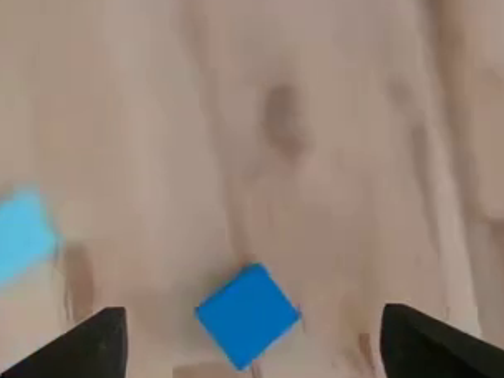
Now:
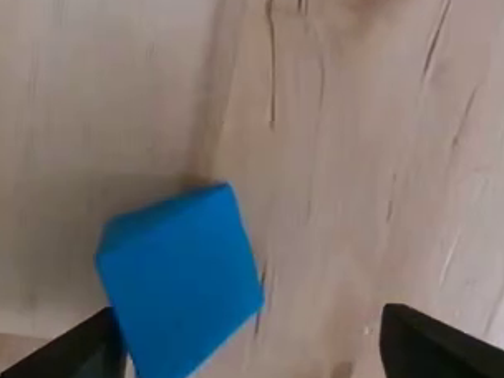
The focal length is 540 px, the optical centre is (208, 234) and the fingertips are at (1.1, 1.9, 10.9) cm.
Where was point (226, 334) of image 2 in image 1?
[279, 332]
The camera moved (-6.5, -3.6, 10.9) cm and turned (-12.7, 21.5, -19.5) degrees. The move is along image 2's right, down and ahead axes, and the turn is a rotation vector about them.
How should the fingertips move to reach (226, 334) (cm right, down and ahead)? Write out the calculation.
In image 1: (279, 332)
Lens distortion: small
Without the rotation = (279, 332) rotated by (12.7, -21.5, 19.5) degrees = (60, 196)
Disparity in x = 60 - 226 = -166 px
Pixels from centre = 60 - 208 = -148 px
Depth = (focal length * move right - pixels from centre * move ahead) / disparity = (540 * (-6.5) - (-148) * 10.9) / (-166) = (-3510 - (-1613.2)) / (-166) = -1896.8 / (-166) = 11.4 cm
Right of the camera = (x - centre x) * depth / focal length = (226 - 208) * 11.4 / 540 = 0.4 cm
Down from the camera = (y - centre y) * depth / focal length = (334 - 234) * 11.4 / 540 = 2.1 cm
From the fingertips = (right, down, depth) - fingertips = (0.4, 2.1, 11.4) - (1.1, 1.9, 10.9) = (-0.7, 0.2, 0.5) cm
Would closing now pinch that exact spot? yes
